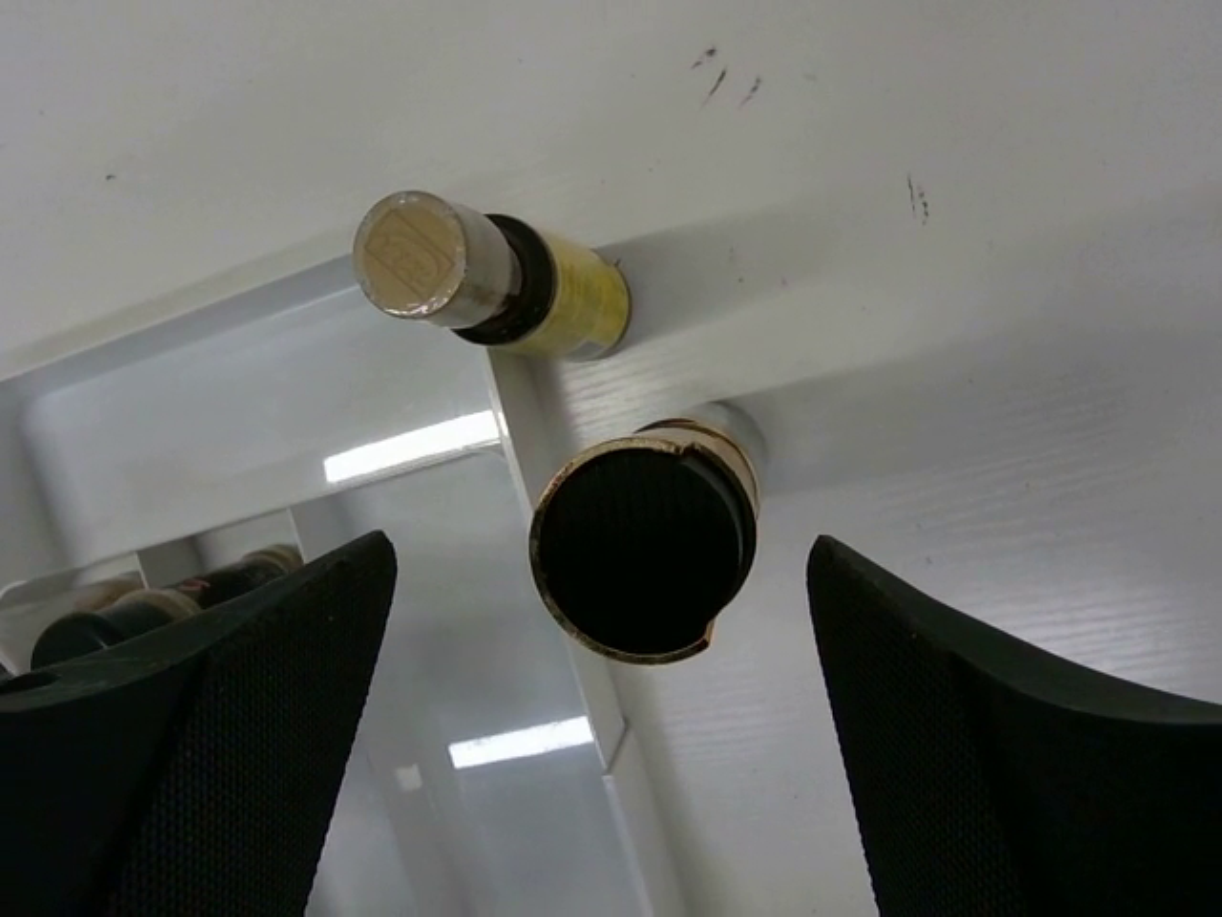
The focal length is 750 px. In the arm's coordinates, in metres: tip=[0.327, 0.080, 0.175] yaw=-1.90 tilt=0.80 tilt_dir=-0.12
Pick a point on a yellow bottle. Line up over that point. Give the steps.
Yellow bottle: at (556, 298)
Where the gripper would land: (598, 549)
Gap right in the picture ≈ -0.029 m
Gap up in the picture ≈ 0.057 m
Picture right, in the arm's axes = (cos(yaw), sin(yaw)) = (cos(-1.90), sin(-1.90)) = (-0.323, -0.946)
Picture up, in the arm's axes = (-sin(yaw), cos(yaw)) = (0.946, -0.323)
Move = gap right × picture right + gap up × picture up = -0.029 × (-0.323, -0.946) + 0.057 × (0.946, -0.323) = (0.063, 0.009) m
New position = tip + move = (0.327, 0.080) + (0.063, 0.009) = (0.390, 0.089) m
Distance to move = √(0.063² + 0.009²) = 0.064 m
Lined up before moving (within 0.02 m)? 0.064 ≥ 0.02, so no
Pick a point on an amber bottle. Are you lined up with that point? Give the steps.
Amber bottle: at (640, 543)
Where the gripper would land: (598, 549)
Gap right in the picture ≈ 0.010 m
Gap up in the picture ≈ 0.004 m
Picture right, in the arm's axes = (cos(yaw), sin(yaw)) = (cos(-1.90), sin(-1.90)) = (-0.323, -0.946)
Picture up, in the arm's axes = (-sin(yaw), cos(yaw)) = (0.946, -0.323)
Move = gap right × picture right + gap up × picture up = 0.010 × (-0.323, -0.946) + 0.004 × (0.946, -0.323) = (0.001, -0.011) m
New position = tip + move = (0.327, 0.080) + (0.001, -0.011) = (0.328, 0.069) m
Distance to move = √(0.001² + (-0.011)²) = 0.011 m
Lined up (within 0.02 m)? 0.011 < 0.02, so yes
